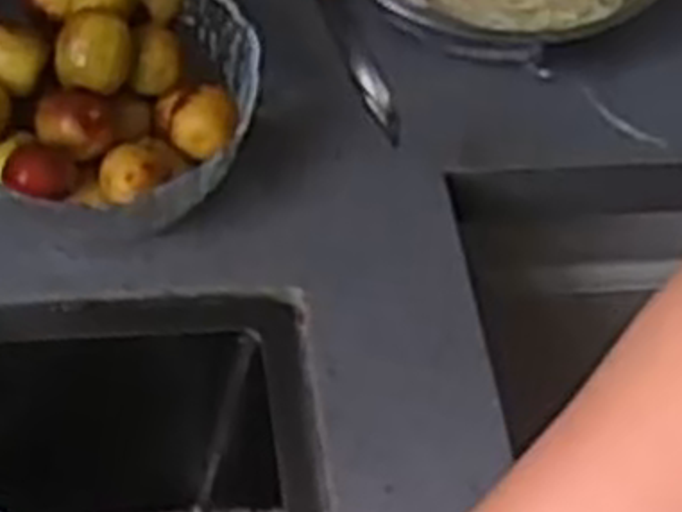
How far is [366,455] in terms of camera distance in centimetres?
63.2

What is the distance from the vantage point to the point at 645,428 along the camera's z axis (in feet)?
1.22

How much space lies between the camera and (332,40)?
0.77 meters

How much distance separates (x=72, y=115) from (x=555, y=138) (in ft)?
0.84

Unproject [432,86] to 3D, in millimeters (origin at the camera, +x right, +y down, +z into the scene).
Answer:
(48, -90, 766)

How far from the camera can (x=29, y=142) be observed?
2.063 feet

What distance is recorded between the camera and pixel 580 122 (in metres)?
0.76

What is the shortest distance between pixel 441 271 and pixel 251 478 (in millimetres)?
172

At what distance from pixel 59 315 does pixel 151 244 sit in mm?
57

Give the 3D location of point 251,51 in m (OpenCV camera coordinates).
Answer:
(-0.043, -0.098, 0.675)

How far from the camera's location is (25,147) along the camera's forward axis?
2.039ft

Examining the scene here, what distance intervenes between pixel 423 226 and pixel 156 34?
16.2 cm

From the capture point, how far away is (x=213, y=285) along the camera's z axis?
670 mm

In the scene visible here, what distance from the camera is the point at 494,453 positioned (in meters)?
0.63

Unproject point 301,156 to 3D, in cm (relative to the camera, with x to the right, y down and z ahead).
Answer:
(-2.0, -5.0, 71.3)

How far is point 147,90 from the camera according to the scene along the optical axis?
66.5 cm
